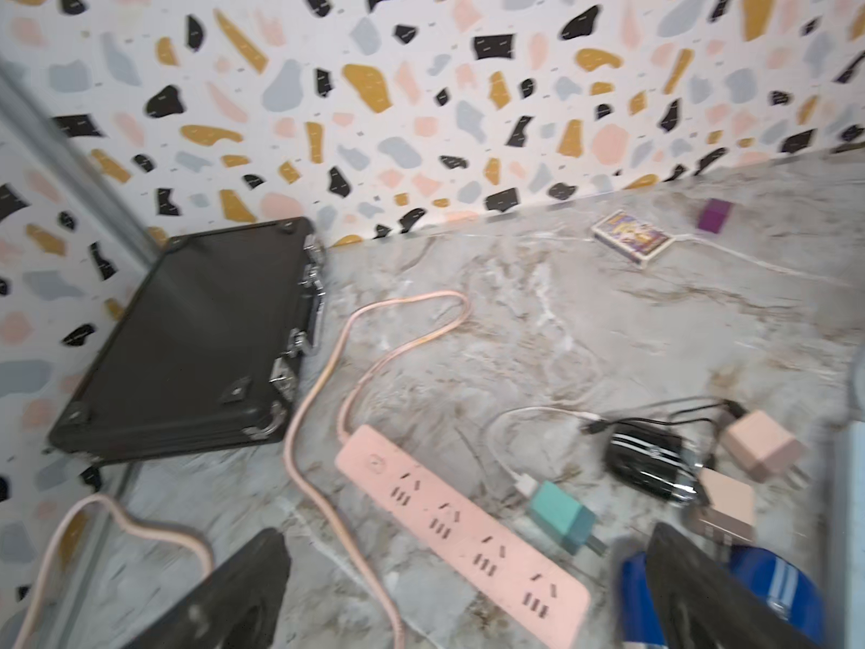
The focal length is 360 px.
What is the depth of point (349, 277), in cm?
51.0
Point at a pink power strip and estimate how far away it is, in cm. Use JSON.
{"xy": [495, 560], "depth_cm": 26.8}
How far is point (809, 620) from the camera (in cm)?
23.4
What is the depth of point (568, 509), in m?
0.274
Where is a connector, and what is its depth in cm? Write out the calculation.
Pixel: (560, 515)
Endpoints: (534, 492), (604, 553)
Size in pixels = sqrt((604 - 534)**2 + (553 - 492)**2) = 93 px
Actual size ~ 7.7 cm
Distance = focal length * actual size / size in pixels = 360 * 7.7 / 93 = 29.8 cm
